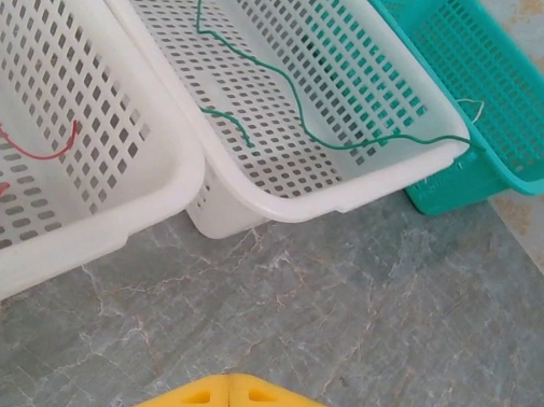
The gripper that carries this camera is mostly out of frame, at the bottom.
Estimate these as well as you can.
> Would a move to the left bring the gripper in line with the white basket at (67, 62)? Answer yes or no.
yes
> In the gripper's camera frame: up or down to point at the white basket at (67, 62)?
up
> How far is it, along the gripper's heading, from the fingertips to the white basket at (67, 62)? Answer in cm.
20.0 centimeters
